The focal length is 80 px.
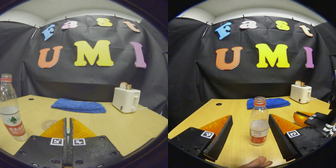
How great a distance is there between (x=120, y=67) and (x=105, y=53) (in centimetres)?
19.3

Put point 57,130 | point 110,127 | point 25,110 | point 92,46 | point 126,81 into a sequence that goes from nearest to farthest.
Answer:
point 57,130 < point 110,127 < point 25,110 < point 126,81 < point 92,46

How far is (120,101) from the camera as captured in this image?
0.46m

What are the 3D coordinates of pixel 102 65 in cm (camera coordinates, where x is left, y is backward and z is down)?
(-16.6, -61.8, -17.5)

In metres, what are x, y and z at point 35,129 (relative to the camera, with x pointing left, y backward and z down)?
(0.177, -0.199, 0.205)

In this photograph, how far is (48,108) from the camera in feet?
1.44

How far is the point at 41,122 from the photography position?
0.852 feet

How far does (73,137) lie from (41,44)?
1.07m

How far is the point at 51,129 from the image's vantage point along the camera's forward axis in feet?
0.28

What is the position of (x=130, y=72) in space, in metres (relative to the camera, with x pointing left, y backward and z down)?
(-0.410, -0.556, -0.109)

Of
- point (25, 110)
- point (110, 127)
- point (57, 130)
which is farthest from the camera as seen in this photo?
point (25, 110)

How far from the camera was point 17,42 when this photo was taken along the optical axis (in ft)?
1.82

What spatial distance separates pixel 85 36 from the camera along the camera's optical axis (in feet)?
2.11

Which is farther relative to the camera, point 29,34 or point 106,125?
point 29,34

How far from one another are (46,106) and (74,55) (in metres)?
0.56

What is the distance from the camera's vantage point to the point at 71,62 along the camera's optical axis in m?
0.67

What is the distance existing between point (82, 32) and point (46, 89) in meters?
0.81

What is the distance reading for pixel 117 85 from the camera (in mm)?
596

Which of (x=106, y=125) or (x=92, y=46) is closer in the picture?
(x=106, y=125)

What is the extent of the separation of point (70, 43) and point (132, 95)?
752 millimetres

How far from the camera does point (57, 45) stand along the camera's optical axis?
697mm

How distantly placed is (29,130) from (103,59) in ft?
2.38

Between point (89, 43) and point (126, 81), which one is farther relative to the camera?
point (89, 43)
